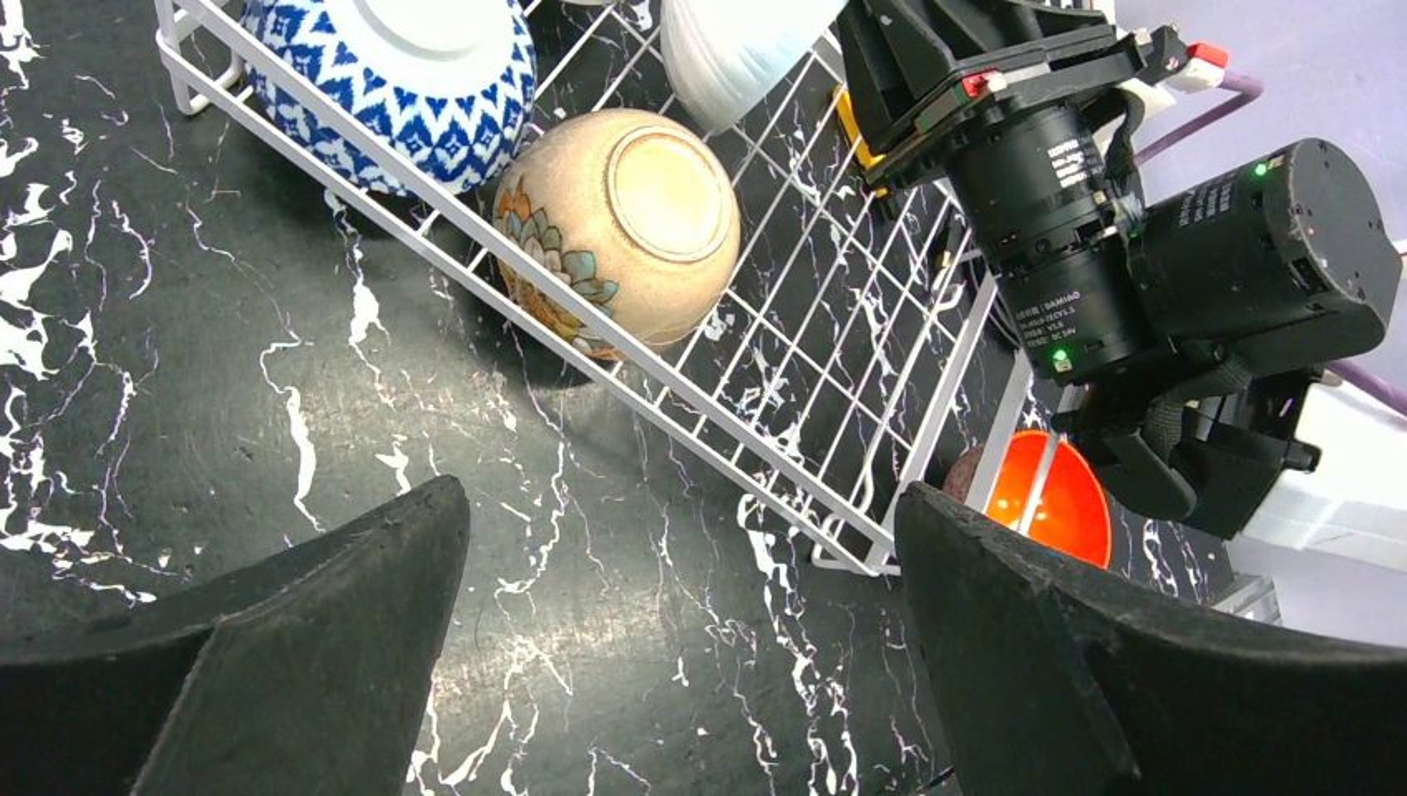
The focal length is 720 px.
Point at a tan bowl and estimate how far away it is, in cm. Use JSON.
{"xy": [618, 203], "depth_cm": 28.2}
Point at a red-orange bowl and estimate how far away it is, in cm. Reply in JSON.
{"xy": [1072, 526], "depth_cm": 48.0}
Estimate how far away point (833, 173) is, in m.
0.49
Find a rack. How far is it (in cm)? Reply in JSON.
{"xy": [803, 393], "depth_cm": 45.4}
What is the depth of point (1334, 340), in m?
0.24
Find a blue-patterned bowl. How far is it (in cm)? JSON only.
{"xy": [422, 62], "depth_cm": 26.1}
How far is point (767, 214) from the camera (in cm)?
45.2
